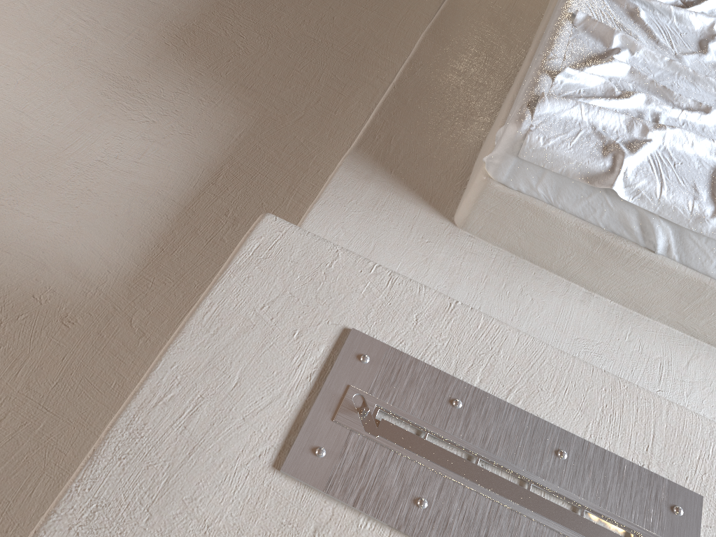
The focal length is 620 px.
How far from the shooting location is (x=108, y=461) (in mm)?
978

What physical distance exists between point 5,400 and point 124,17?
157 centimetres

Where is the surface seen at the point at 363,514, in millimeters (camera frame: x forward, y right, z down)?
(1008, 10, 403)

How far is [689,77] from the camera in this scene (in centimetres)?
178

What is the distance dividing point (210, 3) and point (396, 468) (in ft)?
7.20

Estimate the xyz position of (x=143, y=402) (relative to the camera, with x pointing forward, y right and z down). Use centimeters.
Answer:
(104, -36, 23)

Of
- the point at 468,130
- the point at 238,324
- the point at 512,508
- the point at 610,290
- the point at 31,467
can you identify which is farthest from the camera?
the point at 468,130

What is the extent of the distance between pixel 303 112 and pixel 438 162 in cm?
60

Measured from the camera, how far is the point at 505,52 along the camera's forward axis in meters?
2.42

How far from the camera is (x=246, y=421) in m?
1.05

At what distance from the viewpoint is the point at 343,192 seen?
1.87 m

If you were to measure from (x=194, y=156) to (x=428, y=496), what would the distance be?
1.47 metres

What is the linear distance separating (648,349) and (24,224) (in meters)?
1.85

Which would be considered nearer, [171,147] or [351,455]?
[351,455]

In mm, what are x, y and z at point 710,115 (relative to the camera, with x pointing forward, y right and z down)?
(1673, 950, -411)

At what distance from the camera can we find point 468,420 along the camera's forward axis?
1.12 meters

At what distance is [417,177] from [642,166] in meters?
0.67

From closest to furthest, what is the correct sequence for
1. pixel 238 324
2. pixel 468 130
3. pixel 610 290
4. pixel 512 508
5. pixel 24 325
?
1. pixel 512 508
2. pixel 238 324
3. pixel 24 325
4. pixel 610 290
5. pixel 468 130

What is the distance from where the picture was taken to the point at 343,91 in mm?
2425

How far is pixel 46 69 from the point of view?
86.4 inches

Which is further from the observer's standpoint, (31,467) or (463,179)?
(463,179)

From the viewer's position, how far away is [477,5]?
2.56 meters

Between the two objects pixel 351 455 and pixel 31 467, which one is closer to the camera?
pixel 351 455
